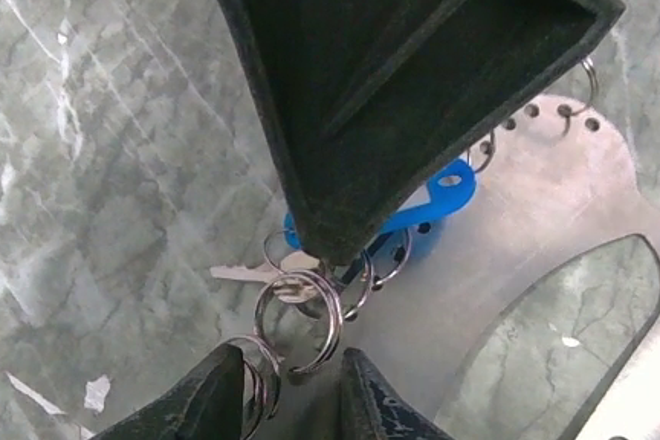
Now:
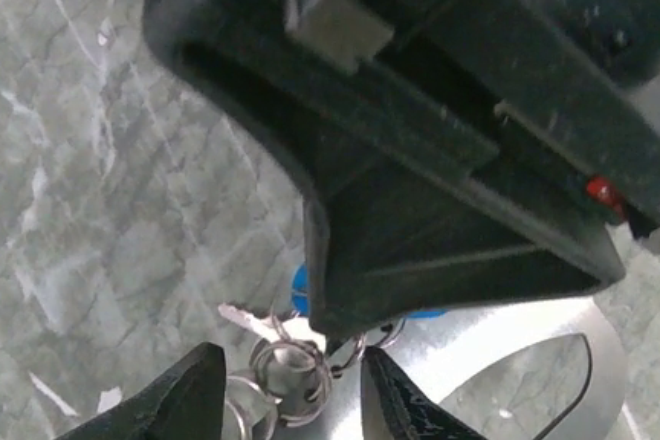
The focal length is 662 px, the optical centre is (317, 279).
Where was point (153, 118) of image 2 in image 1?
[118, 98]
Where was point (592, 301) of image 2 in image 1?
[640, 195]
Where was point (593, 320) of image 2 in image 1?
[649, 218]
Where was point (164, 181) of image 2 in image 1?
[135, 154]
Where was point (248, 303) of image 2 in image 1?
[240, 261]
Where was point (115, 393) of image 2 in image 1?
[102, 382]
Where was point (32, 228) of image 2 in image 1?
[3, 222]
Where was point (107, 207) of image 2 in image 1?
[79, 189]
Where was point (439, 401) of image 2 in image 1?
[484, 337]
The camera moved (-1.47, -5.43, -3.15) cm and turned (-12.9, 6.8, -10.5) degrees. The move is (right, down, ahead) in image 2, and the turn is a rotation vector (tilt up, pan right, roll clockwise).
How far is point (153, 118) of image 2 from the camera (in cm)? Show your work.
Match in image 1: (118, 98)
Lens distortion: small
Corrected for the turn = (118, 98) rotated by (12.9, -6.8, 10.5) degrees = (60, -136)
Disparity in y = -136 − 118 = -254 px
Pixels from centre = -136 − 279 = -415 px
Depth = (focal length × move down − pixels from centre × move ahead) / disparity = (662 × (-5.43) − (-415) × (-3.15)) / (-254) = (-3594.66 − 1307.25) / (-254) = -4901.91 / (-254) = 19.3 cm
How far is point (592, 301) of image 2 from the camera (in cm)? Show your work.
Match in image 1: (640, 195)
Lens distortion: small
Corrected for the turn = (640, 195) rotated by (12.9, -6.8, 10.5) degrees = (583, 100)
Disparity in y = 100 − 301 = -201 px
Pixels from centre = 100 − 279 = -179 px
Depth = (focal length × move down − pixels from centre × move ahead) / disparity = (662 × (-5.43) − (-179) × (-3.15)) / (-201) = (-3594.66 − 563.85) / (-201) = -4158.51 / (-201) = 20.7 cm
